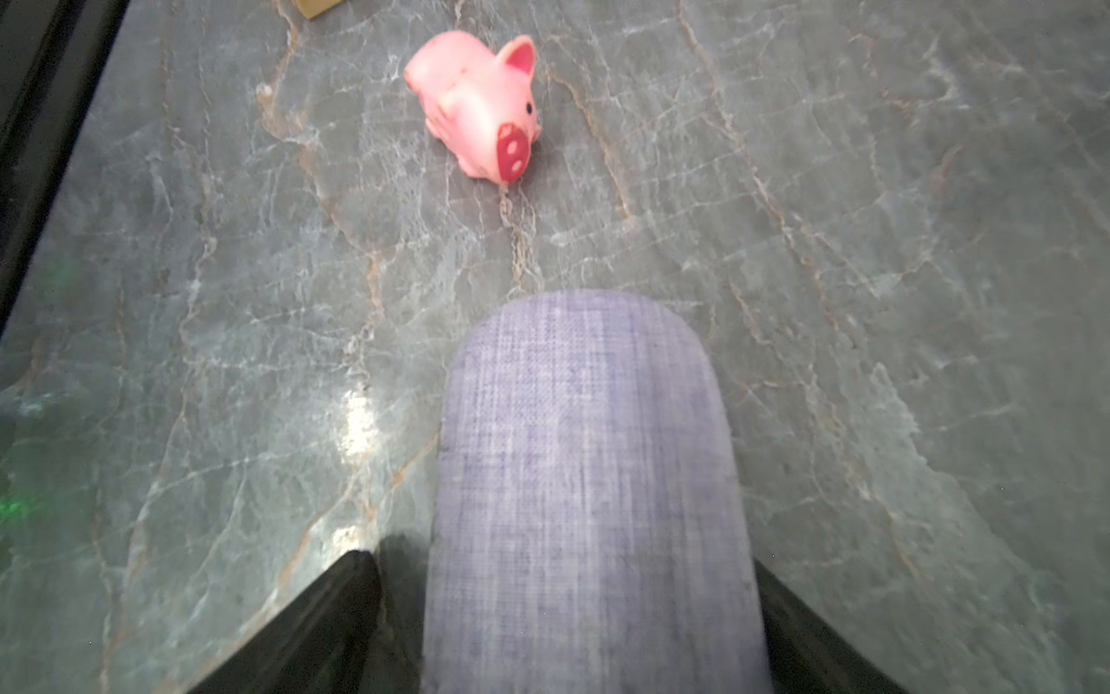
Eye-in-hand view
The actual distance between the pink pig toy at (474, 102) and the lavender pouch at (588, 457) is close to 0.09 metres.
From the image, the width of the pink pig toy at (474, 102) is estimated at 0.03 metres.
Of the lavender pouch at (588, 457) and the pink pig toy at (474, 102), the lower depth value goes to the lavender pouch.
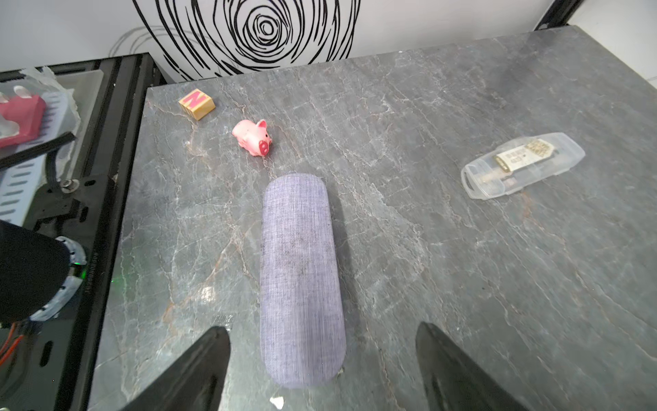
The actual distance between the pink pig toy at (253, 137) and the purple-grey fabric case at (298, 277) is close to 0.15 metres.
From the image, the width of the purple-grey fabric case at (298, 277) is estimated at 0.06 metres.
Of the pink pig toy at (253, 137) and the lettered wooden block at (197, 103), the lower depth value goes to the pink pig toy.
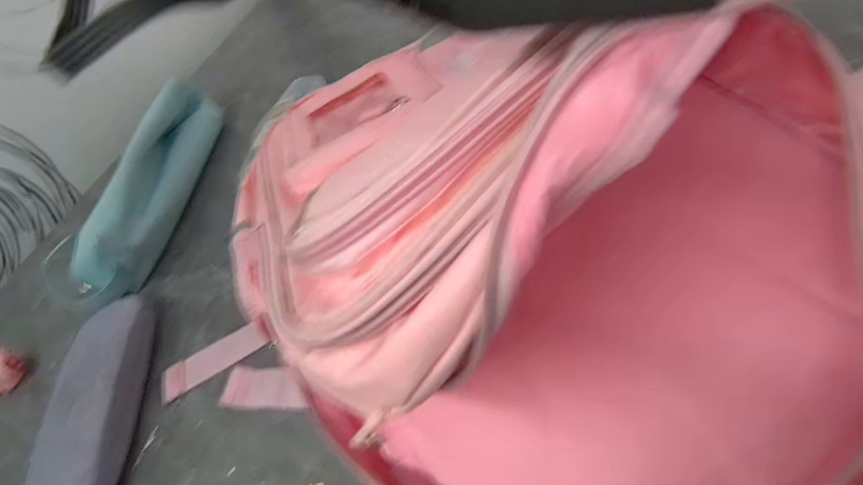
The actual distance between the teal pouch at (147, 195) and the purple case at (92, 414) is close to 0.19 metres.
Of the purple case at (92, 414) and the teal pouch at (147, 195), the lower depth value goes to the purple case.
